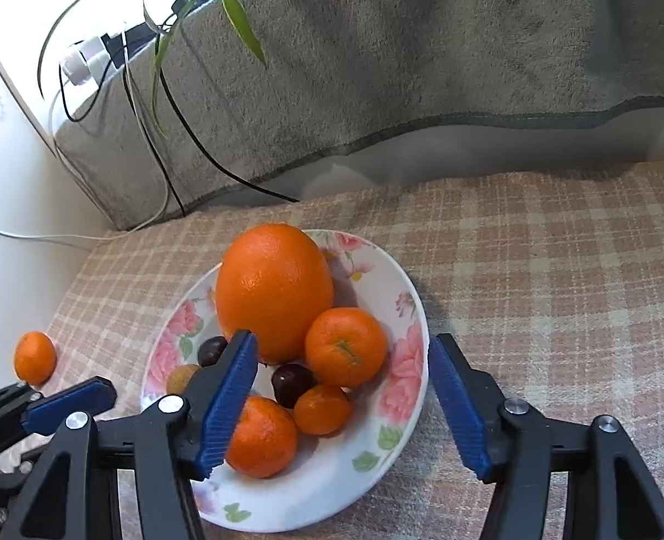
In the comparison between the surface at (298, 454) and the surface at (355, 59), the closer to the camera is the surface at (298, 454).
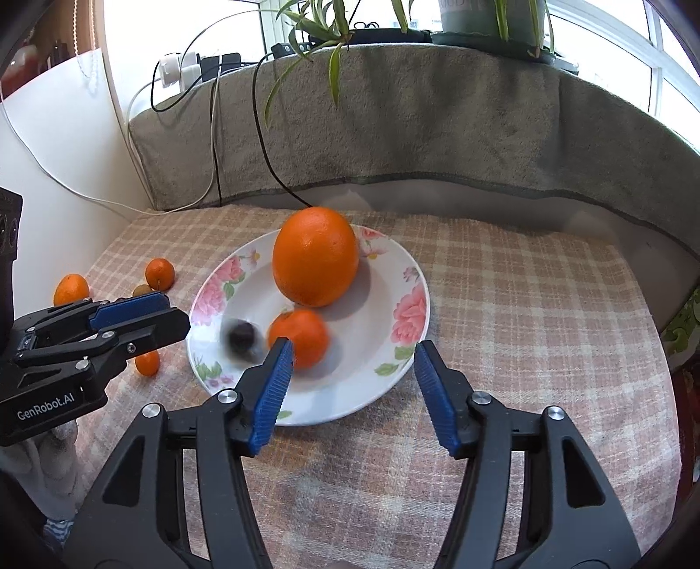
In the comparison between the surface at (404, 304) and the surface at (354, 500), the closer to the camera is the surface at (354, 500).
